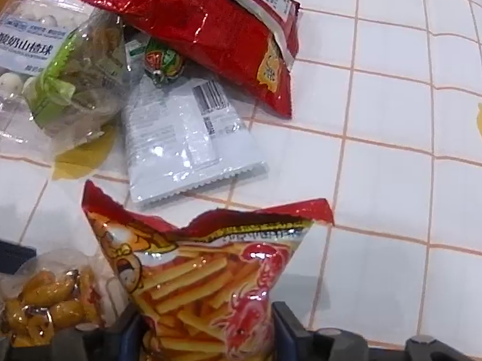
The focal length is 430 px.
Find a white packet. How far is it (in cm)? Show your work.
Location: (188, 139)
Opposite edges: (125, 147), (238, 115)
Apparent size = √((238 - 125)² + (147 - 115)²) = 117 px
Actual size ≈ 6.3 cm
Depth = focal length · actual size / apparent size = 430 · 6.3 / 117 = 23.2 cm
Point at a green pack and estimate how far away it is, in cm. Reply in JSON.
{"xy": [79, 76], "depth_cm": 21.3}
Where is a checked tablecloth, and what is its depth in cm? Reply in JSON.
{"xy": [417, 111], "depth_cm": 21.7}
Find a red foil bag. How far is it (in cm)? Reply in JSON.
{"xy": [205, 19], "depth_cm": 21.0}
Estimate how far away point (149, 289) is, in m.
0.116
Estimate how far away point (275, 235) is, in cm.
12.2
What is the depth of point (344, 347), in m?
0.088
